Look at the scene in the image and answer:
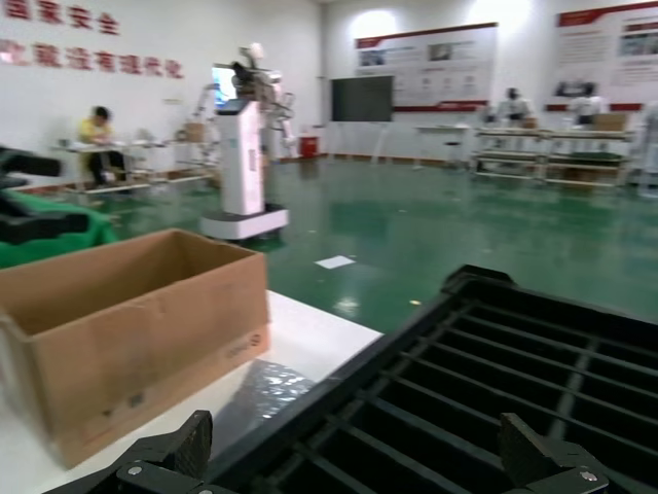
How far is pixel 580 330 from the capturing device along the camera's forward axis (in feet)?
1.498

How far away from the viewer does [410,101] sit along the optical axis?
23.088 feet

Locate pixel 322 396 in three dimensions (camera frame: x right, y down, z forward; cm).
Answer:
(-0.7, 11.6, 31.9)

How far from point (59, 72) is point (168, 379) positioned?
623.7 cm

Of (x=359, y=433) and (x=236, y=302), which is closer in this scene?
(x=359, y=433)

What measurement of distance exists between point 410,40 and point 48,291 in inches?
292.34

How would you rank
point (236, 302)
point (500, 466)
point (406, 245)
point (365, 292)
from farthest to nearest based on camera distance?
point (406, 245) → point (365, 292) → point (236, 302) → point (500, 466)

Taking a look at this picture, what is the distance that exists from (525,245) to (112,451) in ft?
11.371

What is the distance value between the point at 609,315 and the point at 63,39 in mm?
6660

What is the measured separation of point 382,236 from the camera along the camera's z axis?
3.640 metres

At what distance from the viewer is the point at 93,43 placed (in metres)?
5.420

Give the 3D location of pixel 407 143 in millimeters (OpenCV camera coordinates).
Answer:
(1360, -1888, 7170)

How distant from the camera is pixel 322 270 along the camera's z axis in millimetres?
2908

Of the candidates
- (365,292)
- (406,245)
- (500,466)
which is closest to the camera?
(500,466)

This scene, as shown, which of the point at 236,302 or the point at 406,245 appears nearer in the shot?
the point at 236,302

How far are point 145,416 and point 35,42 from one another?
625.5 centimetres

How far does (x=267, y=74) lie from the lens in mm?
3224

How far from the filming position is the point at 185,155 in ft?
19.802

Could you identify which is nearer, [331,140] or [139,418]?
[139,418]

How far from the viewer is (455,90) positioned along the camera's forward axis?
6.559 m

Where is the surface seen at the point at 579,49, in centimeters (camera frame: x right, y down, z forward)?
(338.8, -272.7, 543.7)

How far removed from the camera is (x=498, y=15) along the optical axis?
599.7cm

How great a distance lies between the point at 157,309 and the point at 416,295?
2.157m
